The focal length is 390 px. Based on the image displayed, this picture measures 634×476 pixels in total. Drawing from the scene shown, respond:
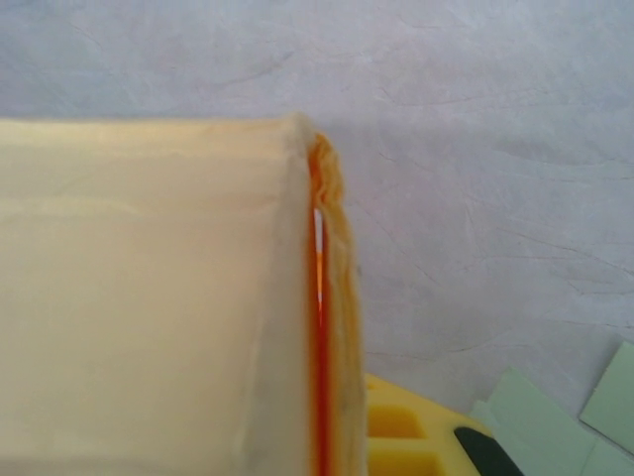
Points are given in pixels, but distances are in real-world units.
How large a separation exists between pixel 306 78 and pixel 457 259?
157 millimetres

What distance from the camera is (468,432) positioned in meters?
0.061

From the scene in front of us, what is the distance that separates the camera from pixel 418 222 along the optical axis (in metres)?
0.194

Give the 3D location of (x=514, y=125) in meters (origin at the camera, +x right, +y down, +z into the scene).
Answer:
(0.108, -0.061, 0.206)

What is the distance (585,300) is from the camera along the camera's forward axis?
160mm

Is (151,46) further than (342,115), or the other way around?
(151,46)

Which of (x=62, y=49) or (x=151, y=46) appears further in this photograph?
(x=62, y=49)

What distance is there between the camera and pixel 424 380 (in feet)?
0.528

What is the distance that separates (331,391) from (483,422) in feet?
0.346

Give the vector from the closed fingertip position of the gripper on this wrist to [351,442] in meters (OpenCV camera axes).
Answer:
(0.005, -0.003, -0.032)

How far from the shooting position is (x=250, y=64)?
10.96 inches

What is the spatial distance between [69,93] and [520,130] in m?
0.333

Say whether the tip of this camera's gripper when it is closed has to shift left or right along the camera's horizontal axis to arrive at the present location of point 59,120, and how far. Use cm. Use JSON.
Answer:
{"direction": "left", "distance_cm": 19.0}

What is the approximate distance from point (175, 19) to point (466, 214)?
29.4cm

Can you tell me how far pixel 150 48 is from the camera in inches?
12.51

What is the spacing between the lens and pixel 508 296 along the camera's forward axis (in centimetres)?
16.8

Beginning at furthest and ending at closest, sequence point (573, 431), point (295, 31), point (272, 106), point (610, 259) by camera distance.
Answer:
point (295, 31) > point (272, 106) > point (610, 259) > point (573, 431)

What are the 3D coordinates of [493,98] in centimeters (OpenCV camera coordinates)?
(10.2, -7.9, 21.7)

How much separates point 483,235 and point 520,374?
0.206 ft

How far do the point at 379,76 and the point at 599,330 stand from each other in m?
0.180

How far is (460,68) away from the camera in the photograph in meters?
0.232

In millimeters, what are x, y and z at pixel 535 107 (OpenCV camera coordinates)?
(120, -71, 208)

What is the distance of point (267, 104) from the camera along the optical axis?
256 mm

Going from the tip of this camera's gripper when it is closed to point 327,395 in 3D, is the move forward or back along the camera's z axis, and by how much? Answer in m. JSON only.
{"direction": "back", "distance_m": 0.018}

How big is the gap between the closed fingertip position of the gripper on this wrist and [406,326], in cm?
8.9

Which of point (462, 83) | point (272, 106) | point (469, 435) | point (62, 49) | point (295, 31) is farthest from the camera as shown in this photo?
point (62, 49)

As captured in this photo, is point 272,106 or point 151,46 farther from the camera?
point 151,46
